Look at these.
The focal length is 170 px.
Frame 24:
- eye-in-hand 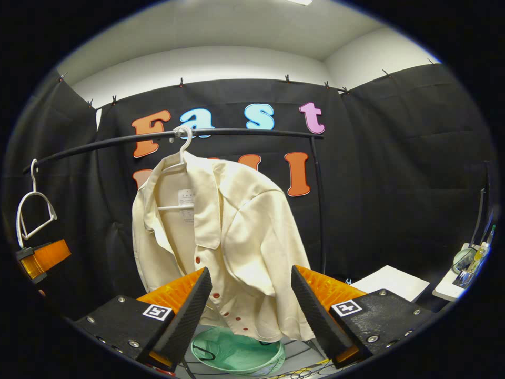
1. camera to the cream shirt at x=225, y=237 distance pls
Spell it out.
thirty centimetres
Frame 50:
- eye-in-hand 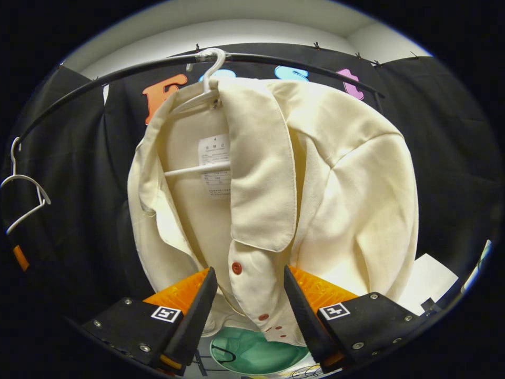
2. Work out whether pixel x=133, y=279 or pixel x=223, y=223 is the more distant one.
pixel x=133, y=279
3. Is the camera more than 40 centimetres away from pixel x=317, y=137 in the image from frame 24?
yes
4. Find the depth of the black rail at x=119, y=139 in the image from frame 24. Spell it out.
twenty-nine centimetres
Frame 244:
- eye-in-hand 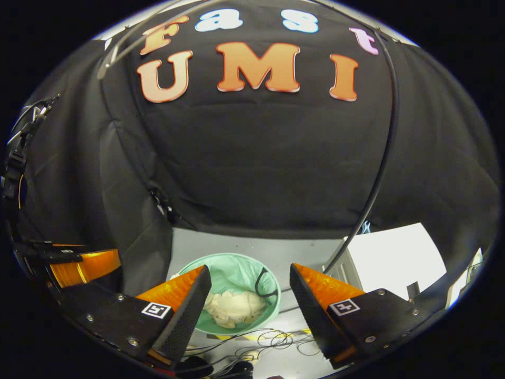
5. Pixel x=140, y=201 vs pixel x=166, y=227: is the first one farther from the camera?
no
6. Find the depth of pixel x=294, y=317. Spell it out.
fifty-nine centimetres
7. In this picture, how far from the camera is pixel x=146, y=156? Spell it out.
seventy-six centimetres
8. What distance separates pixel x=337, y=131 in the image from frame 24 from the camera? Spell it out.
one hundred nineteen centimetres
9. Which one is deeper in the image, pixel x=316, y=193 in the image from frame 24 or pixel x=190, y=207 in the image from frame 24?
pixel x=316, y=193 in the image from frame 24
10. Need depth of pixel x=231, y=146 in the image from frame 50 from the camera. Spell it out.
sixteen centimetres
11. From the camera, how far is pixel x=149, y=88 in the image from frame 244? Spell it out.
fifty-five centimetres
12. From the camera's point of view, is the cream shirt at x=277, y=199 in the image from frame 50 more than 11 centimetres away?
yes
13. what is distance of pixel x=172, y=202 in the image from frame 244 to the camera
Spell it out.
ninety-five centimetres
